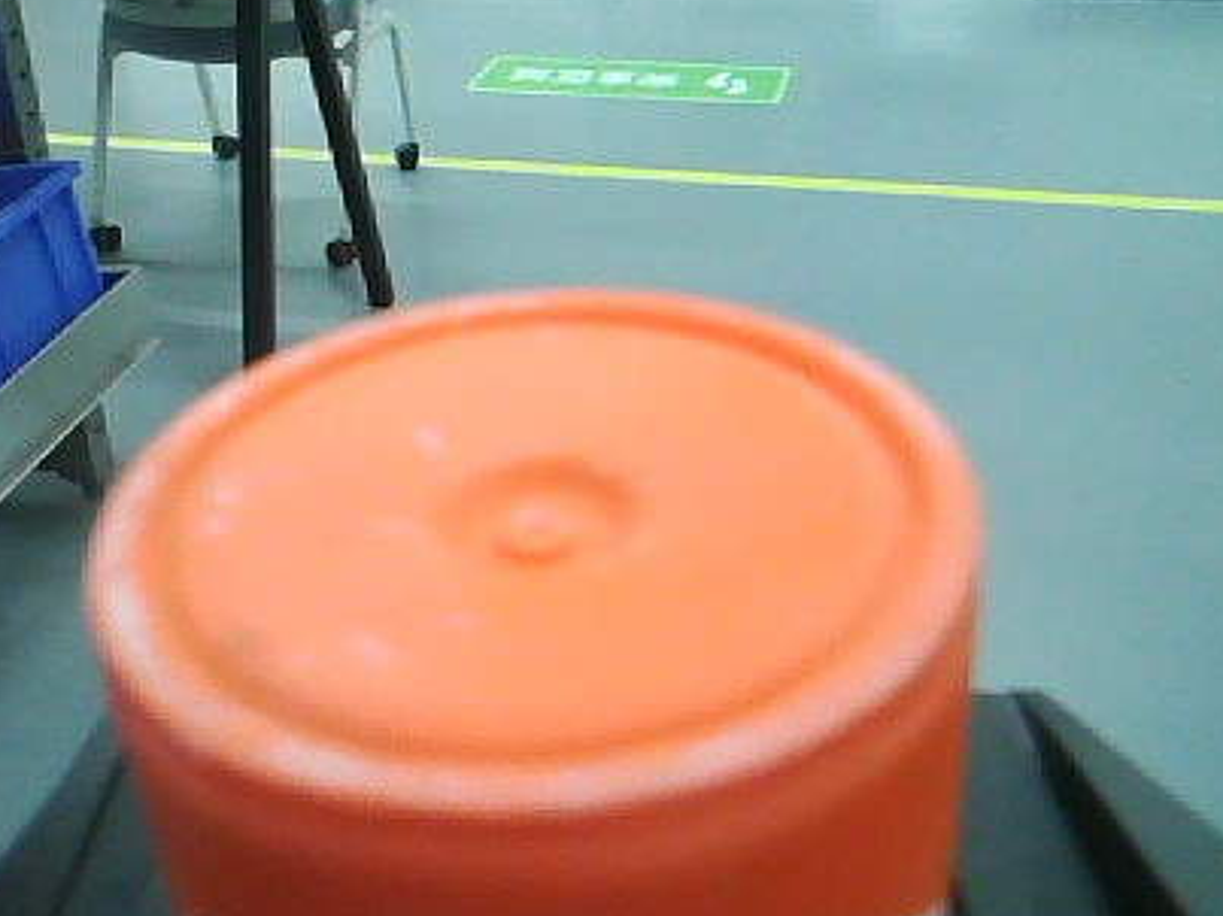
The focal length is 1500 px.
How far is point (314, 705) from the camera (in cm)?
7.1
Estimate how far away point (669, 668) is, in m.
0.071
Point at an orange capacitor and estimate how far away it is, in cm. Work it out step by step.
Location: (547, 711)
Edge pixels: (119, 727), (966, 727)
Size in the image = 966 − 119 = 847 px
Actual size ≈ 4.2 cm
Depth = focal length × actual size / size in the image = 1500 × 4.2 / 847 = 7.4 cm
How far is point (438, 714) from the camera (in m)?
0.070
